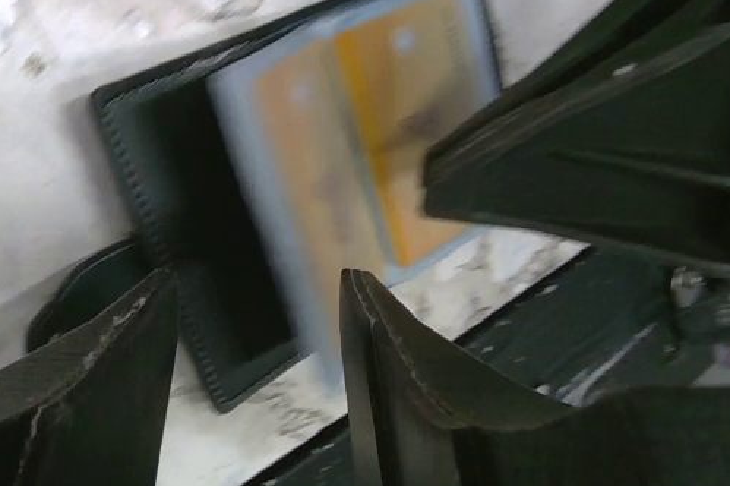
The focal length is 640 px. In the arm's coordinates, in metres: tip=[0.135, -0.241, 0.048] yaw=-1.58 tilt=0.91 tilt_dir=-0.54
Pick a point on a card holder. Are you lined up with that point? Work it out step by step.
Card holder: at (198, 239)
Spot straight below the gripper: (189, 254)
Gap right in the image: about 0.002 m
Gap up in the image: about 0.005 m
Image right, in the arm's axes = (cos(yaw), sin(yaw)) = (cos(-1.58), sin(-1.58)) = (-0.009, -1.000)
Image up, in the arm's axes = (-sin(yaw), cos(yaw)) = (1.000, -0.009)
Move = gap right * image right + gap up * image up = 0.002 * (-0.009, -1.000) + 0.005 * (1.000, -0.009) = (0.005, -0.002) m
Goal = tip + move = (0.135, -0.241) + (0.005, -0.002) = (0.140, -0.243) m
Distance to move = sqrt(0.005^2 + (-0.002)^2) = 0.005 m
Lined up (within 0.02 m)? 0.005 < 0.02, so yes
